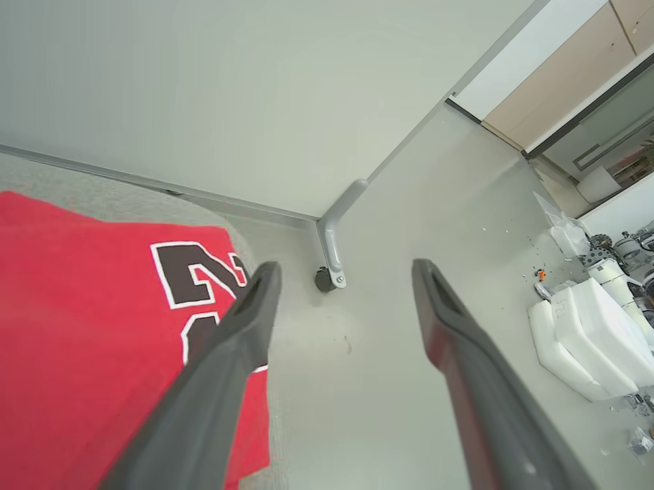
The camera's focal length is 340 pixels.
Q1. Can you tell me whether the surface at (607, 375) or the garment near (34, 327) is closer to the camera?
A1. the garment near (34, 327)

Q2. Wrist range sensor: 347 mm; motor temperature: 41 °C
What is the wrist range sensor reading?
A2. 347 mm

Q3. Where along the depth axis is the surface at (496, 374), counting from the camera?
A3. 0.068 m

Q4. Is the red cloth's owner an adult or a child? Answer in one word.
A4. Unknown

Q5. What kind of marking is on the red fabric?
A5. Dark lettering with white outlines

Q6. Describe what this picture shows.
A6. Two dark gripper fingers reach over a pale floor, with a red cloth with lettering on the left, a whiteboard-like panel on a wheeled stand behind, and white containers and other clutter on the right.

